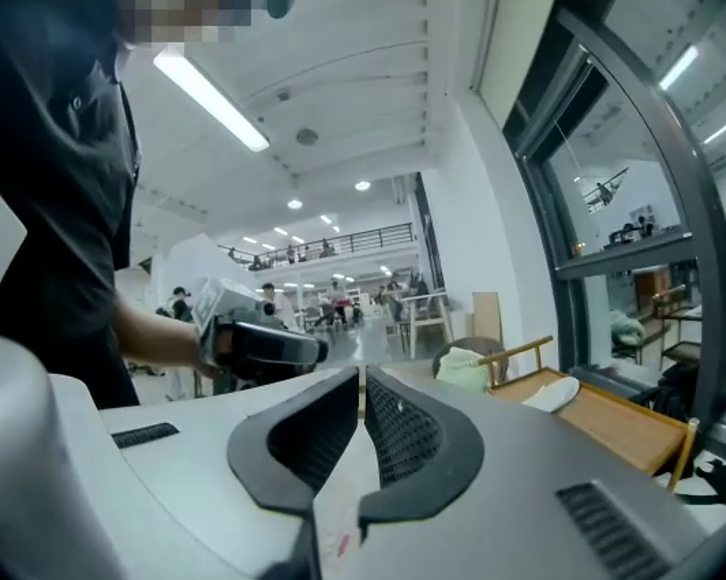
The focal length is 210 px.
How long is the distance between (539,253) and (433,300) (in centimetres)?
148.7

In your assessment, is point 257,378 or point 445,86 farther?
point 445,86

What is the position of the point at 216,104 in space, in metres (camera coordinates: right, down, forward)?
(-1.074, -1.326, 0.954)

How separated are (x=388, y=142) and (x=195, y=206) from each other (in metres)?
3.124

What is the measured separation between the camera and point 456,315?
2.260m

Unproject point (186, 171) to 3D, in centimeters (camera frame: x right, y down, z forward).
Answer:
(-221.0, -143.2, 183.2)

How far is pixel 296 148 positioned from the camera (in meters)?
2.022

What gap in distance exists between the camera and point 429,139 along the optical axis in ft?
6.541

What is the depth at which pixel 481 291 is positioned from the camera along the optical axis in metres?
1.717

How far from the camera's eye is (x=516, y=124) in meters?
0.939

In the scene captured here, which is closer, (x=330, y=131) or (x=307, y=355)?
(x=307, y=355)

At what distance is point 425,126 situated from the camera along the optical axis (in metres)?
1.899

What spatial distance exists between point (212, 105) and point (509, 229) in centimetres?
222.9

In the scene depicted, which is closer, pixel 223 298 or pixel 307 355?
pixel 307 355

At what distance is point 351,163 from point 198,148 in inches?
73.58

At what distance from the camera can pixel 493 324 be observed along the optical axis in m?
1.506

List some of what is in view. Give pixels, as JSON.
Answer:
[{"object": "slipper", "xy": [554, 393]}]

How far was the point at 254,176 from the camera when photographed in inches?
91.26
